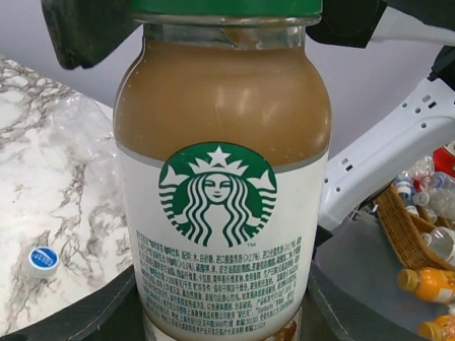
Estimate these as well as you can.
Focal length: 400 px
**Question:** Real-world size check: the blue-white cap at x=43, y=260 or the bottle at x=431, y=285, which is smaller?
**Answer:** The blue-white cap.

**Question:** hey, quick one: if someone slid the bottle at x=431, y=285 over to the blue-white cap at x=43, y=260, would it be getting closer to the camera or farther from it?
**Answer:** Closer.

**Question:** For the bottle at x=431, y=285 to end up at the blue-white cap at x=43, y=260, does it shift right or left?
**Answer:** Left.

